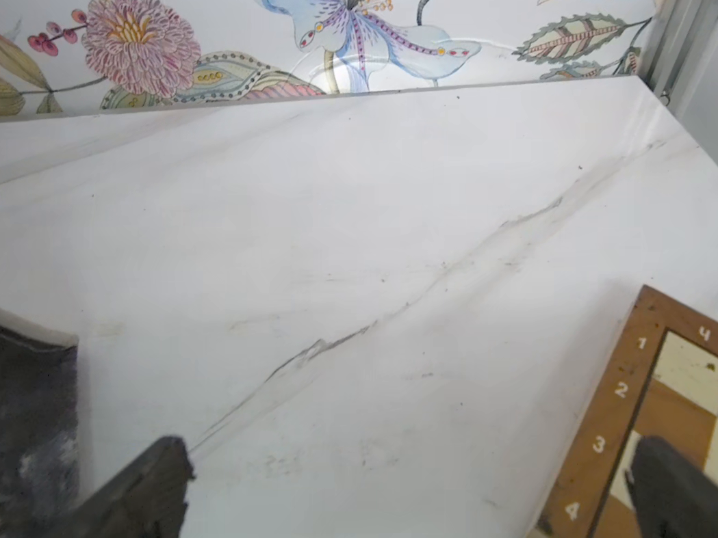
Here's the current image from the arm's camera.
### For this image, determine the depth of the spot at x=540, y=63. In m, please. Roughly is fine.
0.41 meters

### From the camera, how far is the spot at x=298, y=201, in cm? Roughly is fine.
31 centimeters

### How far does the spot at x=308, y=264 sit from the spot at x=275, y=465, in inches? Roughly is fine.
4 inches

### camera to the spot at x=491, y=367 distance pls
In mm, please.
231 millimeters

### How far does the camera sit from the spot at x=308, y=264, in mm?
277 millimeters

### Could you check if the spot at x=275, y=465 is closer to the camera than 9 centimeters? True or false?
false

